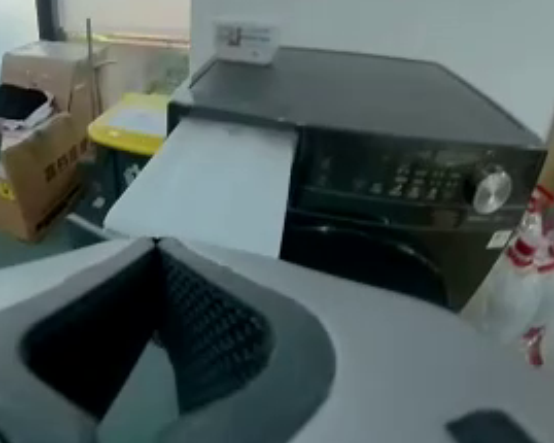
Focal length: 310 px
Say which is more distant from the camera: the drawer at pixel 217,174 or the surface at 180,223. The drawer at pixel 217,174
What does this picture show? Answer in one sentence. It shows a gripper's-eye view of a dark washing machine in a room with boxes and a yellow-lidded bin nearby.
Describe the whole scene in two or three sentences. A dark front-loading washing machine stands against a pale wall, with a silver knob on its front and a small white box on top. To the left are a dark bin with a yellow lid and some cardboard boxes, and to the right is a clear plastic bag with red markings. Part of a grey and black gripper fills the bottom of the view.
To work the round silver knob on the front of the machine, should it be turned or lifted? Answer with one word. Turned
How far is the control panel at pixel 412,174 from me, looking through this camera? 45.0 cm
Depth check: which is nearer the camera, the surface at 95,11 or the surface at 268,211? The surface at 268,211
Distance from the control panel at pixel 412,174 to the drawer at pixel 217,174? 27.0 cm
